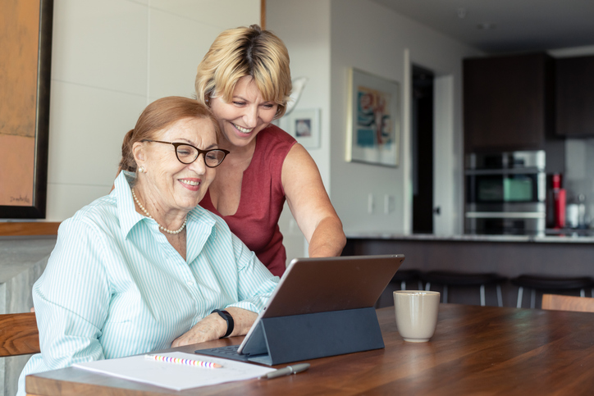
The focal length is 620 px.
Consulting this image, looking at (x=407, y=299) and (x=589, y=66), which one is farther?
(x=589, y=66)

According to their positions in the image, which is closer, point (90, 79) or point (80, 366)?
point (80, 366)

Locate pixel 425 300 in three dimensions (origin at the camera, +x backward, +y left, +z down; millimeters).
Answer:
(-1234, -254, 203)

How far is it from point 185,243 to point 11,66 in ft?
3.24

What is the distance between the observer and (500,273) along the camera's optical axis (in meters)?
4.09

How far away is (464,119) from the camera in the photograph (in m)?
6.24

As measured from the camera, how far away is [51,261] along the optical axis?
1236 mm

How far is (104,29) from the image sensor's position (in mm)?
2270

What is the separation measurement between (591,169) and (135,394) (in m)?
6.54

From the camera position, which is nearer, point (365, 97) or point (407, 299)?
point (407, 299)

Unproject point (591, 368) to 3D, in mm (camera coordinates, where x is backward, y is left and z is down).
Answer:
(-1030, -487, 282)

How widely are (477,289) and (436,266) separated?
0.31 metres

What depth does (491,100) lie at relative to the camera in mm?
6105

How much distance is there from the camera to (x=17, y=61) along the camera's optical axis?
79.4 inches

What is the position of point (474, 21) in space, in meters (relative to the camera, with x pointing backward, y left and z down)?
(-5.55, -1.58, -1.57)

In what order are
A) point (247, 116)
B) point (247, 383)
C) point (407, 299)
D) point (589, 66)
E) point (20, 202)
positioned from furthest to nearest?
point (589, 66)
point (20, 202)
point (247, 116)
point (407, 299)
point (247, 383)

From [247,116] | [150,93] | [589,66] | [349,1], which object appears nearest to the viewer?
[247,116]

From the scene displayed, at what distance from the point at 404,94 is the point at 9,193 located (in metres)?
4.00

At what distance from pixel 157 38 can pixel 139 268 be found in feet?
4.73

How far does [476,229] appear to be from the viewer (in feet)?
20.2

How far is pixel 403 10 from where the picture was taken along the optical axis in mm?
5227

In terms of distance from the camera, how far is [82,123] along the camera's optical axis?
2.22 m

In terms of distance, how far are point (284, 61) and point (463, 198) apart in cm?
485
